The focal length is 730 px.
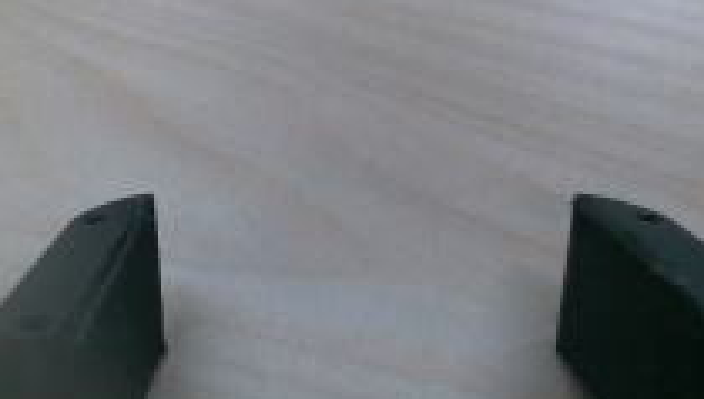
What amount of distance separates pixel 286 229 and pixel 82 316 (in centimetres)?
5.3

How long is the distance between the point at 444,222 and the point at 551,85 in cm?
3.6

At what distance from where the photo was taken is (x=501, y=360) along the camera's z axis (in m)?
0.109

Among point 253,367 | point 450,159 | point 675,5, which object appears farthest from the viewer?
point 675,5

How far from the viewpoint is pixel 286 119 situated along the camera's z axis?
0.130 metres

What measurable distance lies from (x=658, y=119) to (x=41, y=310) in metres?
0.110

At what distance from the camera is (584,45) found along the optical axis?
0.142 m

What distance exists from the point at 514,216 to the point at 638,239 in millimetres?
41

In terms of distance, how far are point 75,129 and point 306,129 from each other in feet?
0.134

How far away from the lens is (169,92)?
0.430 ft

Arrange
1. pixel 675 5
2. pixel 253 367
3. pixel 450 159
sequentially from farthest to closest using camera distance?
pixel 675 5
pixel 450 159
pixel 253 367

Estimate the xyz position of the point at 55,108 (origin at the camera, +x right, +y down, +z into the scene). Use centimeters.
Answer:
(-5.4, -1.6, 12.8)

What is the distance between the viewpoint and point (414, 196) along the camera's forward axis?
12.3cm

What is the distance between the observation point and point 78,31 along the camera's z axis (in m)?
0.137

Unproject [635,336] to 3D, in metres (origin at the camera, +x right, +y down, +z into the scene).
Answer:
(0.030, 0.015, 0.079)

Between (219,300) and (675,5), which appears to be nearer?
(219,300)

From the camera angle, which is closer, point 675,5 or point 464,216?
point 464,216

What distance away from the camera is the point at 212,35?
139 mm

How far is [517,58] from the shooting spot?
0.139 meters

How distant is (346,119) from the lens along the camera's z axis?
0.130 metres

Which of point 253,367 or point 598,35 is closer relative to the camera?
point 253,367

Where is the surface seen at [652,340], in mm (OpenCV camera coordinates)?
(30, 14, 77)
